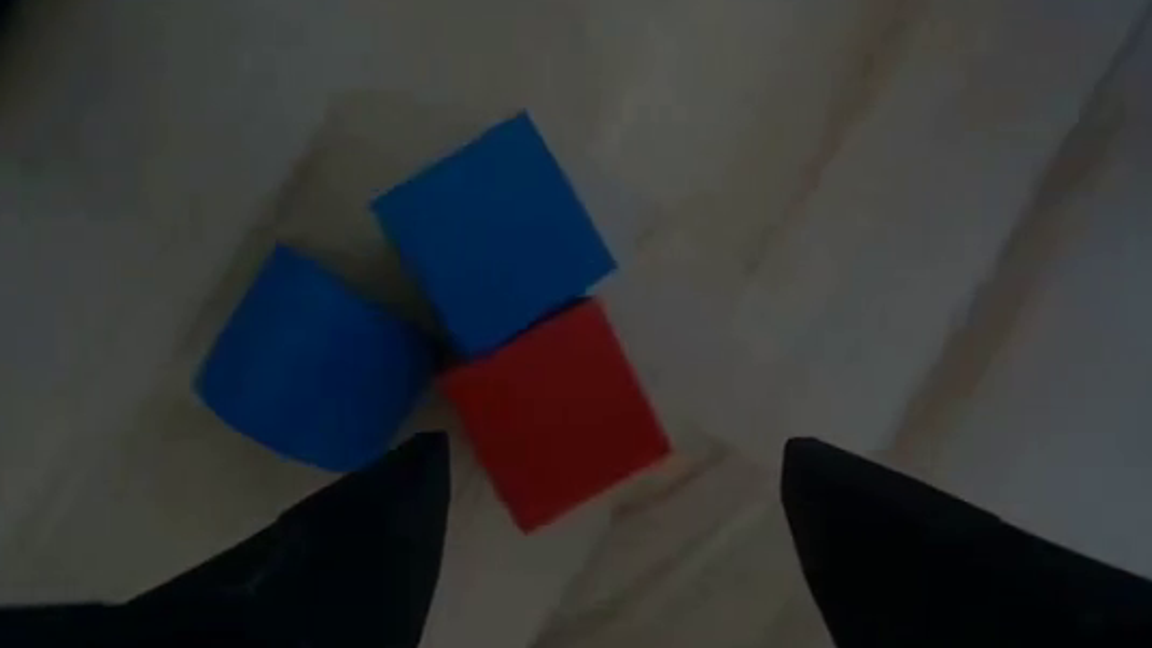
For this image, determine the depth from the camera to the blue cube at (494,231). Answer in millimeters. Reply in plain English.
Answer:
In camera coordinates, the blue cube at (494,231) has a depth of 119 mm.
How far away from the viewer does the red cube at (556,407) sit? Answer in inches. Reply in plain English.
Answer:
The depth of the red cube at (556,407) is 4.8 in.
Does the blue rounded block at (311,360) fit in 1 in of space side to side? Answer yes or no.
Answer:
no
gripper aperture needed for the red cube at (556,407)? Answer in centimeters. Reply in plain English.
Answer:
In reality, the red cube at (556,407) is 3.1 cm wide.
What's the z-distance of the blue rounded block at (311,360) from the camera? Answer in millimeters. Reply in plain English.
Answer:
In camera coordinates, the blue rounded block at (311,360) has a depth of 123 mm.
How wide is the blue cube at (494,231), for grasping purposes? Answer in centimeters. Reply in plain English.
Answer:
The real width of the blue cube at (494,231) is roughly 3.1 cm.
